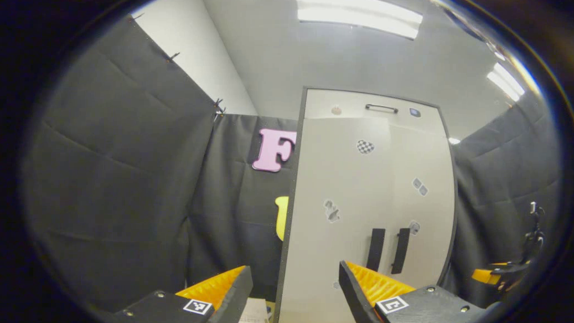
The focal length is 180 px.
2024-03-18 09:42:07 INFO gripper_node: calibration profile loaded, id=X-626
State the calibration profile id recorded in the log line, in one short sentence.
The calibration profile id is X-626.
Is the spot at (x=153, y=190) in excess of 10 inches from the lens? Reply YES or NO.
YES
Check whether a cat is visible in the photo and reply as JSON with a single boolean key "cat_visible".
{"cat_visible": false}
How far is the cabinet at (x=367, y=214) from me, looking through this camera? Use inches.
13.7 inches
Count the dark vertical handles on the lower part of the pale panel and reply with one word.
Two
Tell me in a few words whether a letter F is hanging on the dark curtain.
Yes, there is.
